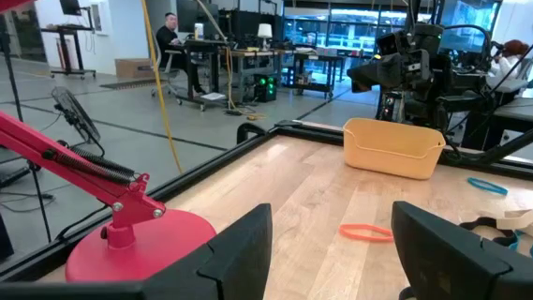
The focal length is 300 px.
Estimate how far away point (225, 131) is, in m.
3.571
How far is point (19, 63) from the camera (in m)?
4.740
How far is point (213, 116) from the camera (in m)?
4.167
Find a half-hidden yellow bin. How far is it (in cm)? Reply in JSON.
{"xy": [415, 146], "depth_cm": 68.7}
